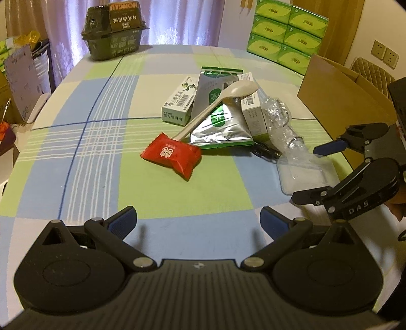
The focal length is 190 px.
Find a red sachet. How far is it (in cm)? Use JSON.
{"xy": [171, 155], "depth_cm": 21.8}
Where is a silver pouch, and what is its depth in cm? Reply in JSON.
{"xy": [223, 124], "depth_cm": 24.7}
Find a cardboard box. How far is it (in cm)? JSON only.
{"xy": [340, 94], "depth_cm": 27.8}
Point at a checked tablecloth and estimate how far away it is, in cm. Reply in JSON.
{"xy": [177, 193], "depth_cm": 20.6}
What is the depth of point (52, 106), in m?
0.29
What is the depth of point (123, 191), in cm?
19.8
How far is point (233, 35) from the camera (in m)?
1.04
